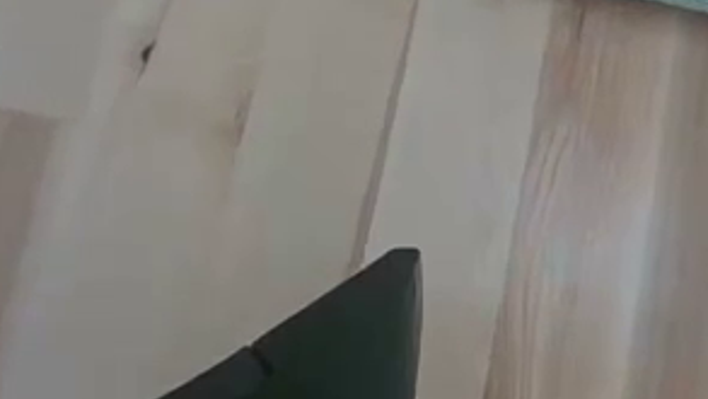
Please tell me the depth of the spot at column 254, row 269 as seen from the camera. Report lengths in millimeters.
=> 243 mm.
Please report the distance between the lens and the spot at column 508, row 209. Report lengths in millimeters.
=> 243 mm.
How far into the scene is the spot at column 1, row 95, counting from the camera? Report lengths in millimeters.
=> 251 mm.
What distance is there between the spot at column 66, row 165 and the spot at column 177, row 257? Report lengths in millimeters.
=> 42 mm.
